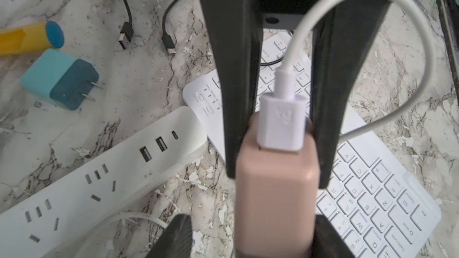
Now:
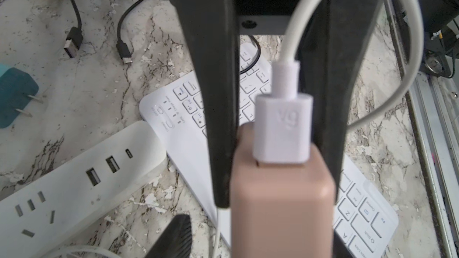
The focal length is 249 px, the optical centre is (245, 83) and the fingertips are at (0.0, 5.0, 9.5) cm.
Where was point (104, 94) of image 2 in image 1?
[152, 82]
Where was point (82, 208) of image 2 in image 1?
[137, 181]
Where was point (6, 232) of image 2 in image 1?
[79, 195]
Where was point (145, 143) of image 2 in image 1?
[189, 126]
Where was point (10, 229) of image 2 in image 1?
[82, 193]
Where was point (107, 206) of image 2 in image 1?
[157, 180]
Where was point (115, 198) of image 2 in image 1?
[163, 174]
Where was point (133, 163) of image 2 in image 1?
[178, 144]
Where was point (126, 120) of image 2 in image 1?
[172, 106]
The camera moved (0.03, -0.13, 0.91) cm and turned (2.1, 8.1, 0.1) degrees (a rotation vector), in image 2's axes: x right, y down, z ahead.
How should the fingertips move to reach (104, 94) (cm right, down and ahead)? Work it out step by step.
Same point in image 1: (152, 82)
Lens distortion: small
Corrected for the turn = (152, 82) rotated by (-2.1, -8.1, -0.1) degrees = (109, 92)
Parallax in x = 109 - 104 = 5 px, too small to triangulate
Depth ≈ 23.6 cm
Right of the camera = (x - centre x) * depth / focal length = (104 - 245) * 23.6 / 249 = -13.4 cm
Down from the camera = (y - centre y) * depth / focal length = (94 - 83) * 23.6 / 249 = 1.0 cm
Offset = (right, down, depth) - fingertips = (-13.4, 1.0, 23.6) - (0.0, 5.0, 9.5) = (-13.4, -4.0, 14.1) cm
Between the fingers? no
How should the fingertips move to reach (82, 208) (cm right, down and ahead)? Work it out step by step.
Same point in image 1: (137, 181)
Lens distortion: small
Corrected for the turn = (137, 181) rotated by (-2.1, -8.1, -0.1) degrees = (90, 200)
Parallax in x = 90 - 82 = 8 px, too small to triangulate
Depth ≈ 17.0 cm
Right of the camera ≈ -11.2 cm
Down from the camera ≈ 8.1 cm
Offset = (right, down, depth) - fingertips = (-11.2, 8.1, 17.0) - (0.0, 5.0, 9.5) = (-11.2, 3.1, 7.5) cm
Between the fingers? no
